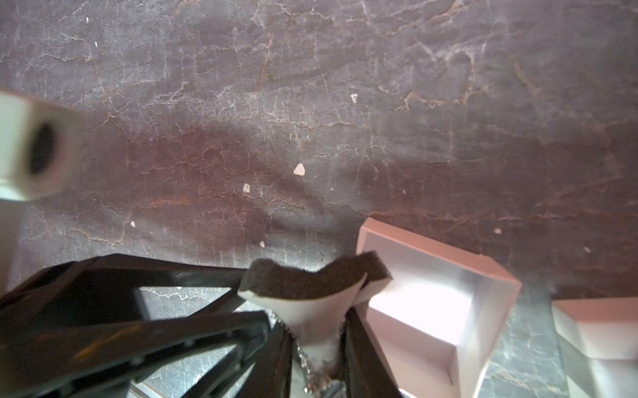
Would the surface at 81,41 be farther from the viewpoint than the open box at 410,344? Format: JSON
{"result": true}

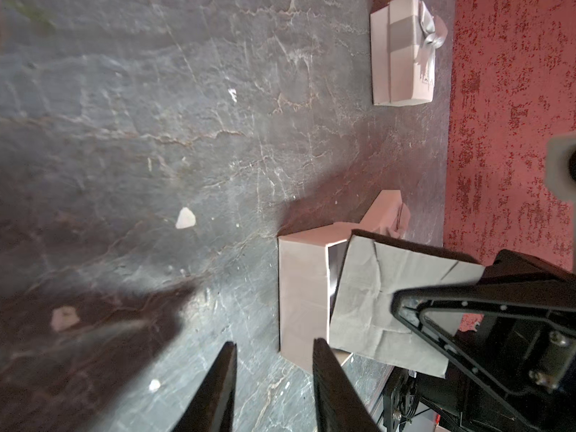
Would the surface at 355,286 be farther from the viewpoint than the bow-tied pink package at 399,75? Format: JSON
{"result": false}

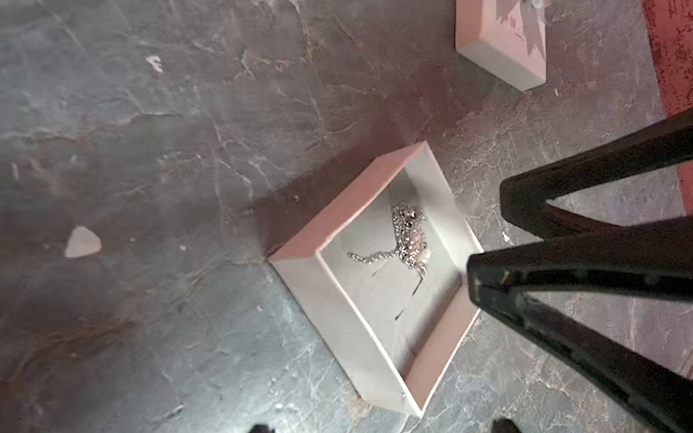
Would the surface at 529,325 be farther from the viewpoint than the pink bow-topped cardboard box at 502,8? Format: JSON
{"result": false}

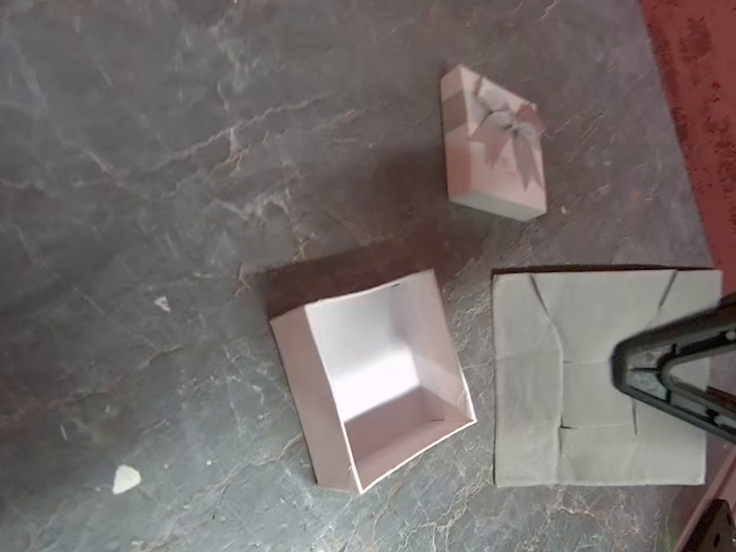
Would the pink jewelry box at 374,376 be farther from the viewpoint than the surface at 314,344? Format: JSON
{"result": true}

